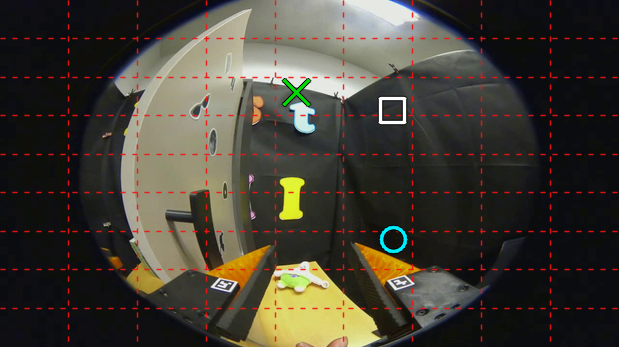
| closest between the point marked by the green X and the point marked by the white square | point marked by the white square |
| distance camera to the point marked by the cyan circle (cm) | 69.3 |
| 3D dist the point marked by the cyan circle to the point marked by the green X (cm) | 131.2 |
